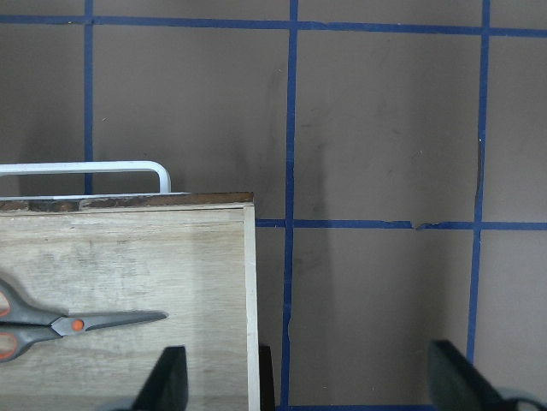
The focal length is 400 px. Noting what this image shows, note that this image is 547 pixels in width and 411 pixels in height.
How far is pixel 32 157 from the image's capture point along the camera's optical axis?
18.75 inches

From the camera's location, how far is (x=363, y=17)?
1.566 feet

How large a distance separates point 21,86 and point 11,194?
0.130m

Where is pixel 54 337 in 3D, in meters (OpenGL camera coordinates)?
(-0.207, -0.123, -0.372)

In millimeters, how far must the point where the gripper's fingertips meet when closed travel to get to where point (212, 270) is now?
234

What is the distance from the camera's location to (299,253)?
49.5cm

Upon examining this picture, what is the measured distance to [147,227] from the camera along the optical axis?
37.0 centimetres

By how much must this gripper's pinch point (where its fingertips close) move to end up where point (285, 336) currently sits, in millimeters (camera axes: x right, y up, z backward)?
(2, -105, -342)

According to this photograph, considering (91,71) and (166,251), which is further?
(91,71)

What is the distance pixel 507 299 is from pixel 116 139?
529 mm

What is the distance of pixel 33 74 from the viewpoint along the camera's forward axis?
46.9cm

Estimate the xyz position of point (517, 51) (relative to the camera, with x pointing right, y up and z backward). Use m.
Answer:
(0.299, 0.191, -0.486)

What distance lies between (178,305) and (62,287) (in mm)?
111

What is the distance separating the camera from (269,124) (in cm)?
48.3

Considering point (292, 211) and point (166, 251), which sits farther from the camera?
point (292, 211)

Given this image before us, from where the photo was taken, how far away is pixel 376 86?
0.484 metres

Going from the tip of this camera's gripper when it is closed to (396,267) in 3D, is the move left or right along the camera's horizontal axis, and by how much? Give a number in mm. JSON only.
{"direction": "right", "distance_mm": 141}

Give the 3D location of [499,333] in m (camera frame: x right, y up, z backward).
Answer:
(0.291, -0.163, -0.512)

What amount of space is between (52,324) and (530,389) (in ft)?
1.902

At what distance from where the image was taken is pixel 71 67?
0.470 m

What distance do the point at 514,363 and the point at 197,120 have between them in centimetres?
51.1

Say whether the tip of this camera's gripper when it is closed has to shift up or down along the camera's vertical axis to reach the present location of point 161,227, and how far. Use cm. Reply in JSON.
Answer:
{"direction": "up", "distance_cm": 3.9}

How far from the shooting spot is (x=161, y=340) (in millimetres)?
377

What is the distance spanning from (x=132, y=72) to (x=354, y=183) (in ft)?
0.982
